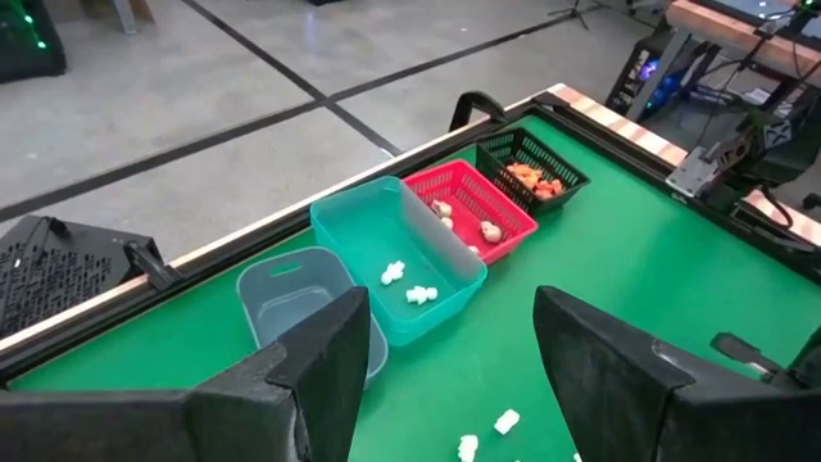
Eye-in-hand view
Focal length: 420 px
To align with the gripper, the grey bin at (289, 284) must be shifted in the image frame to the right.
Horizontal direction the teal bin at (380, 229) must be moved in the image to align with the gripper: right.
